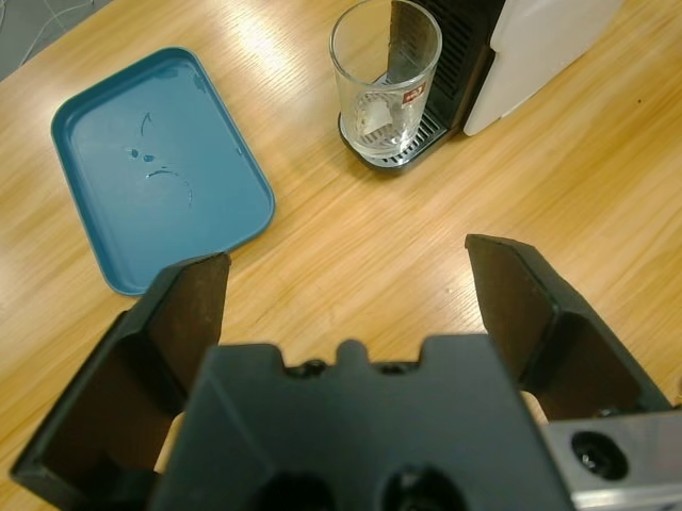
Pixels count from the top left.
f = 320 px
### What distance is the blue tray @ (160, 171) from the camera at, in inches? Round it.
About 12 in

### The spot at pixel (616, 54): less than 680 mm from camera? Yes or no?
Yes

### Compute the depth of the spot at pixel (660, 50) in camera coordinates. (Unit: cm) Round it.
About 31 cm

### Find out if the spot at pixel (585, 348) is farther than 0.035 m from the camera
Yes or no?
Yes

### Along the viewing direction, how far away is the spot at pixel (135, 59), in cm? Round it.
About 34 cm

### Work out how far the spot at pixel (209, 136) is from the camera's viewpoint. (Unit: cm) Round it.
About 32 cm

